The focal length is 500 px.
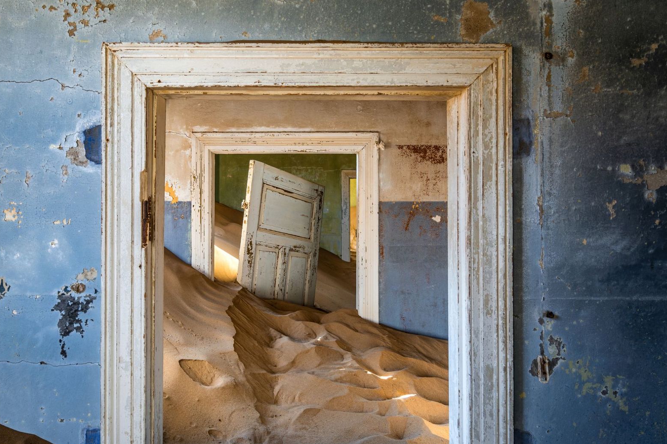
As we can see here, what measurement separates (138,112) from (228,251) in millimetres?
5084

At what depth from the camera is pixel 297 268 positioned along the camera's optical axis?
5.40 metres

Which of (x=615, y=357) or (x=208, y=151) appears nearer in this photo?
(x=615, y=357)

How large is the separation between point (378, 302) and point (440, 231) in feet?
2.65

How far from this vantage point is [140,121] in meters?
1.82

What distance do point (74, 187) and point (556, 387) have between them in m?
2.01

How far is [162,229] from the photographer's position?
6.63 ft

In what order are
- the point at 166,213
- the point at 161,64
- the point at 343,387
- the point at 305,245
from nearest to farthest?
the point at 161,64
the point at 343,387
the point at 166,213
the point at 305,245

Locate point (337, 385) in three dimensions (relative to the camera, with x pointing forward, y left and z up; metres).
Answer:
(3.03, -0.02, -1.00)

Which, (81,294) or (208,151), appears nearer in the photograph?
(81,294)

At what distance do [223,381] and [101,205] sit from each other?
1.48 m

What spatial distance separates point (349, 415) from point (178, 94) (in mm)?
1900

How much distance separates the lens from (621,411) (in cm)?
202

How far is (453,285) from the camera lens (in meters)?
2.06

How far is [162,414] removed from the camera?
2130mm

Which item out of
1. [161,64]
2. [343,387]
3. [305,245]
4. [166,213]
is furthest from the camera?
[305,245]

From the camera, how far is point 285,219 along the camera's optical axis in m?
5.13

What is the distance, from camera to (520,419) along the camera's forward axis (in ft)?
6.52

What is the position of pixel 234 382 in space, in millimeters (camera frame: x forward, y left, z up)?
(2881, 585, -947)

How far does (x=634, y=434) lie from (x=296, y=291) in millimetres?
3722

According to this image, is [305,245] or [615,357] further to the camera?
[305,245]

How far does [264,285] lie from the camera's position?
4.99 meters

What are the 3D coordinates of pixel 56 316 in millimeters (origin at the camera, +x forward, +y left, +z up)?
(1831, 1065, -364)
